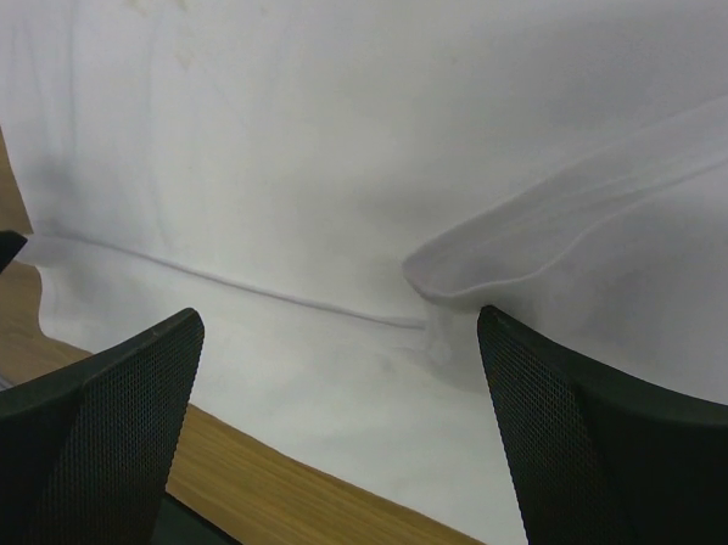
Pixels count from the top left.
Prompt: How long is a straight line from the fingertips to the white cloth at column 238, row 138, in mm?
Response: The white cloth at column 238, row 138 is 109 mm away.

